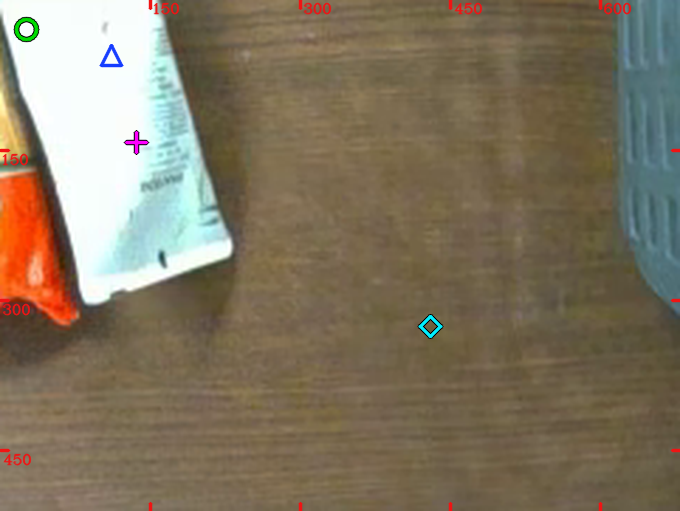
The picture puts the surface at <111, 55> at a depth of 14 in.
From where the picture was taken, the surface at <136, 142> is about 14 in away.
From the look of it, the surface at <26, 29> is 14 in from the camera.
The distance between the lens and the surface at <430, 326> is 17 in.
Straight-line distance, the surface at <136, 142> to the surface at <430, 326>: 6 in.
